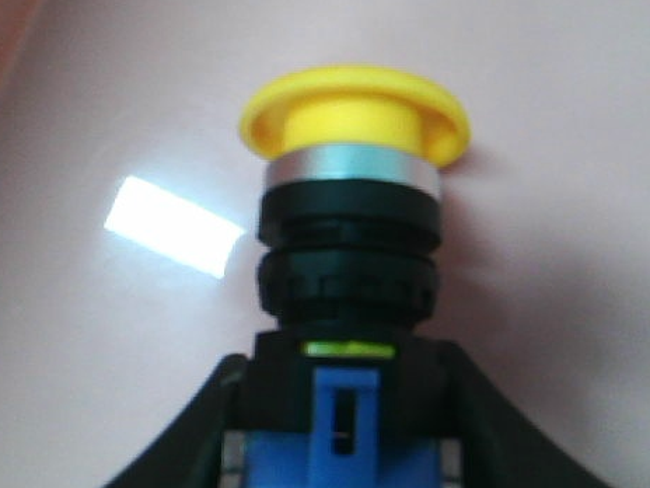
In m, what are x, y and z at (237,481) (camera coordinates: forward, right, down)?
(0.081, -0.010, 0.027)

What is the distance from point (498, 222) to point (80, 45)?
9.2cm

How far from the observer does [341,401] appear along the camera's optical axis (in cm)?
8.9

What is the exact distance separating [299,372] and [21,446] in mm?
76

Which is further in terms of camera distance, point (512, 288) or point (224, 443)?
point (512, 288)

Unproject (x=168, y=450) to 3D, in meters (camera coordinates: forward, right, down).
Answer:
(0.083, -0.018, 0.024)

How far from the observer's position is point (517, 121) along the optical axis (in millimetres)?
144

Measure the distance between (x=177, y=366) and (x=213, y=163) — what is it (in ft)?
0.14

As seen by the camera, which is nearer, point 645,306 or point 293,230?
point 293,230

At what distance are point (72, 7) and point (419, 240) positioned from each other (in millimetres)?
87

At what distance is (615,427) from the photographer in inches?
5.65

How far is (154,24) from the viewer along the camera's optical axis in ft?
0.46

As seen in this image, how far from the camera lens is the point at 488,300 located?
0.14 meters

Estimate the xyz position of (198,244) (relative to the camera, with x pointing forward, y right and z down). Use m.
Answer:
(0.140, -0.026, 0.000)

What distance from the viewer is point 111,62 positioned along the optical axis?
5.48 inches

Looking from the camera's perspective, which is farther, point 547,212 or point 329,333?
point 547,212

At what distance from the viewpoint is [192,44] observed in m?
0.14

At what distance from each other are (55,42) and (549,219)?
107 mm

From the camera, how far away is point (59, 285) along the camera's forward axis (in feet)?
0.45

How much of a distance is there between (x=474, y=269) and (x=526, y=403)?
0.03 m

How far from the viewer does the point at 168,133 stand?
0.14 meters
